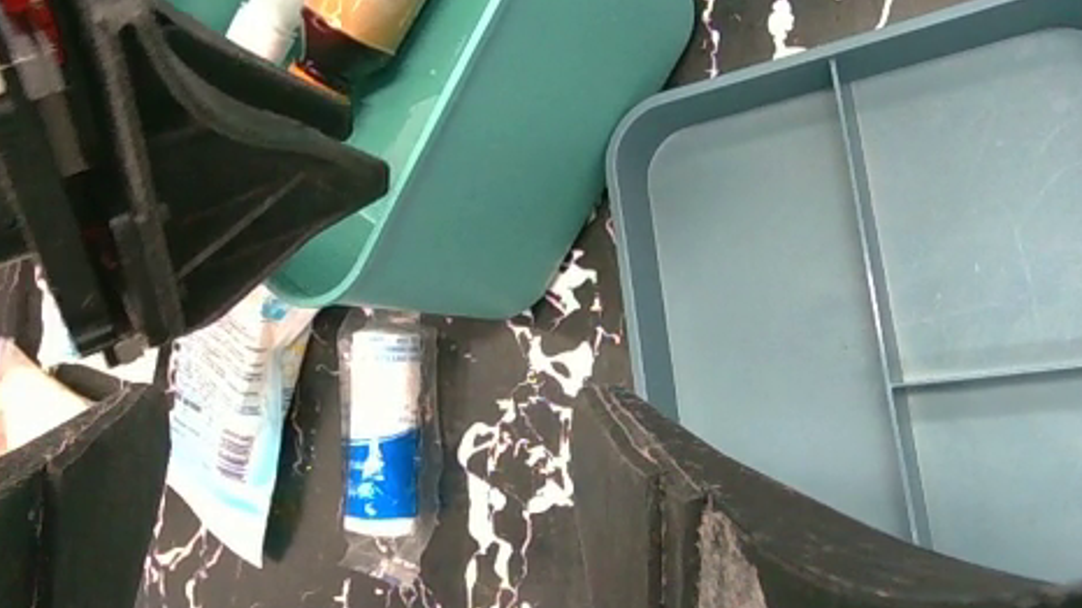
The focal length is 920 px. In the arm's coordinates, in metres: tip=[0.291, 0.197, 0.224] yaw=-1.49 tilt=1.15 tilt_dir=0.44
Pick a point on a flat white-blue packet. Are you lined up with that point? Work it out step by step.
Flat white-blue packet: pixel (231, 404)
Going straight down, the gripper lands at: (747, 415)
Offset right in the picture ≈ -0.218 m
Offset up in the picture ≈ 0.007 m
Picture right, in the arm's axes = (cos(yaw), sin(yaw)) = (cos(-1.49), sin(-1.49)) = (0.081, -0.997)
Picture up, in the arm's axes = (-sin(yaw), cos(yaw)) = (0.997, 0.081)
Move = offset right · picture right + offset up · picture up = -0.218 · (0.081, -0.997) + 0.007 · (0.997, 0.081) = (-0.011, 0.218) m
Target = tip + move = (0.291, 0.197) + (-0.011, 0.218) = (0.280, 0.415) m
Distance to move = √((-0.011)² + 0.218²) = 0.218 m
Lined up (within 0.02 m)? 0.218 ≥ 0.02, so no
